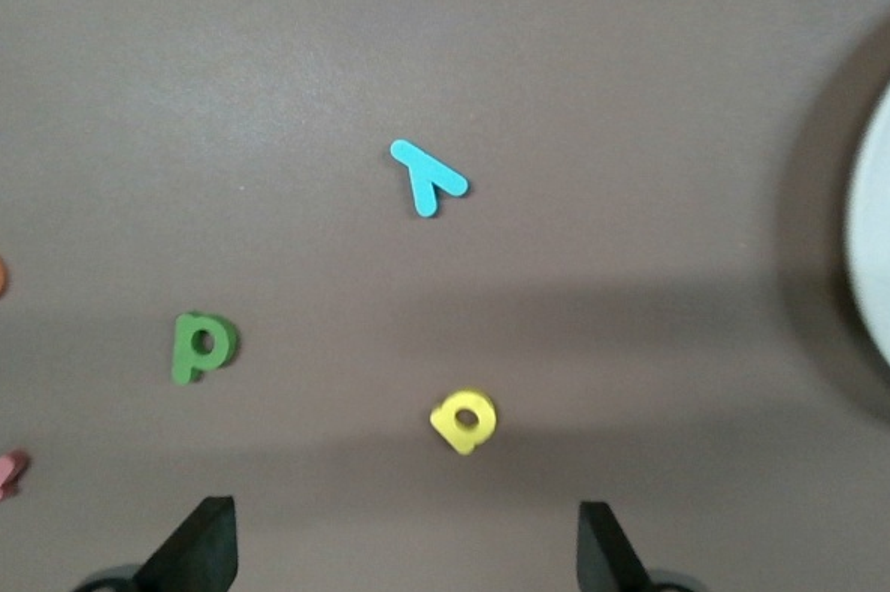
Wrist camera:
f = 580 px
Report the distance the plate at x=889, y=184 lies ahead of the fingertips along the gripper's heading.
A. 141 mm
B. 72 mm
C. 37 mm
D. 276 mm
B.
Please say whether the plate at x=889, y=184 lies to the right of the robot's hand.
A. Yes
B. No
A.
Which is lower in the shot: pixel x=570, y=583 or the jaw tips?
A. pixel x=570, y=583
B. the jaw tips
A.
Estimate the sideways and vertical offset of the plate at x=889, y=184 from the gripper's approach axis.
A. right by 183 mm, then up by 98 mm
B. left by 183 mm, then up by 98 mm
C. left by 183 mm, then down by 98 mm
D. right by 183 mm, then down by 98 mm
A.
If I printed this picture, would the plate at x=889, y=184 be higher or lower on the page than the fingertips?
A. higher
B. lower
A.
